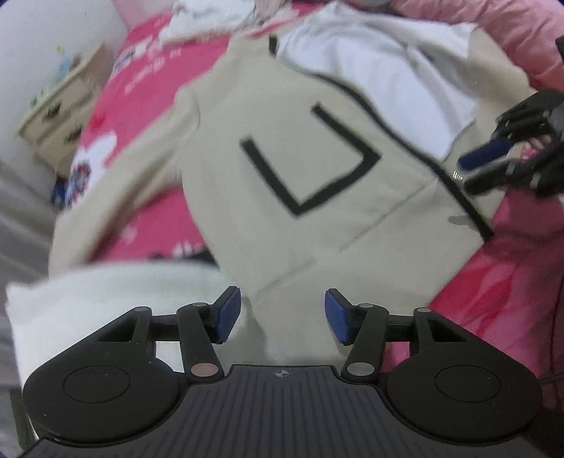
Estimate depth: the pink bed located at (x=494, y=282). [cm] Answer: 19.4
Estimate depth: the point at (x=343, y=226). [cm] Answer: 24.4
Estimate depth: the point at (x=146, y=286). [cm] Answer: 17.2
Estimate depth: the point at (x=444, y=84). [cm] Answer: 28.6
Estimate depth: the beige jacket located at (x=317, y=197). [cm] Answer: 26.2
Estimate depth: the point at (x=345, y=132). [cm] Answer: 29.2
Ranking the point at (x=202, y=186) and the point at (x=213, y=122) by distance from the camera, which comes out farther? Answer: point at (x=213, y=122)
